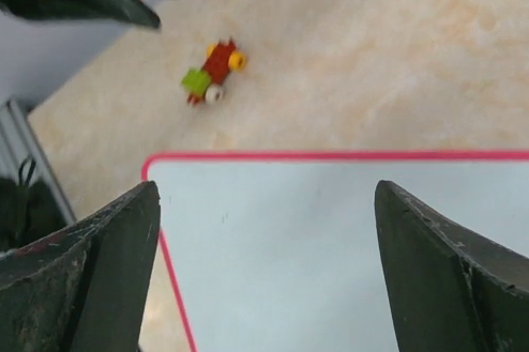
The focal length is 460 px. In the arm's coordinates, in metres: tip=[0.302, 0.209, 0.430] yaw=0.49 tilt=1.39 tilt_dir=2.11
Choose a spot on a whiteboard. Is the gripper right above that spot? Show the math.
Whiteboard: at (269, 243)
Where the gripper would land: (370, 310)
Error right in the picture ≈ -0.078 m
Error up in the picture ≈ 0.054 m
Picture right, in the arm's axes = (cos(yaw), sin(yaw)) = (cos(0.49), sin(0.49)) = (0.882, 0.471)
Picture up, in the arm's axes = (-sin(yaw), cos(yaw)) = (-0.471, 0.882)
Move = error right * picture right + error up * picture up = -0.078 * (0.882, 0.471) + 0.054 * (-0.471, 0.882) = (-0.094, 0.011) m
Goal = tip + move = (0.302, 0.209) + (-0.094, 0.011) = (0.208, 0.220) m
Length of the move = sqrt((-0.094)^2 + 0.011^2) = 0.095 m
Lined up (within 0.02 m)? 0.095 >= 0.02, so no
